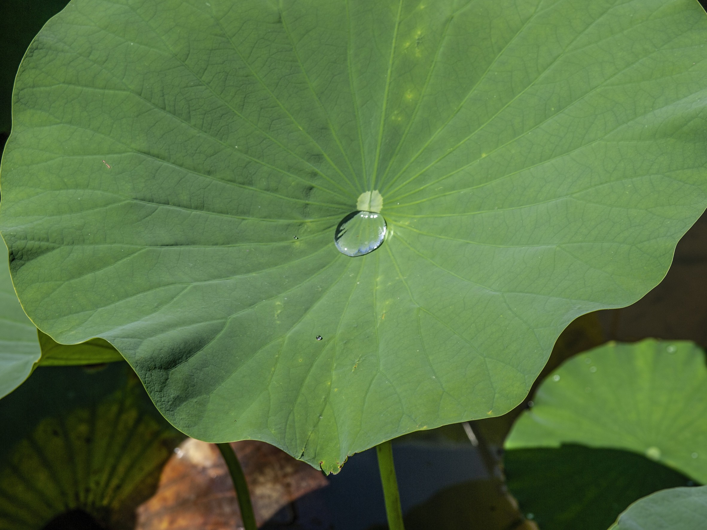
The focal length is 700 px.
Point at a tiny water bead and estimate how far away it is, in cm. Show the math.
Position in the image: (360, 233)
Edges: (336, 246), (385, 220)
Apparent size = sqrt((385 - 336)^2 + (246 - 220)^2) = 55 px
Actual size ≈ 3.0 cm
Distance from the camera = focal length * actual size / apparent size = 700 * 3.0 / 55 = 38.2 cm
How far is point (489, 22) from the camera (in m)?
0.37
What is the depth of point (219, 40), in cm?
36.8
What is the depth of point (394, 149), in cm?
38.5
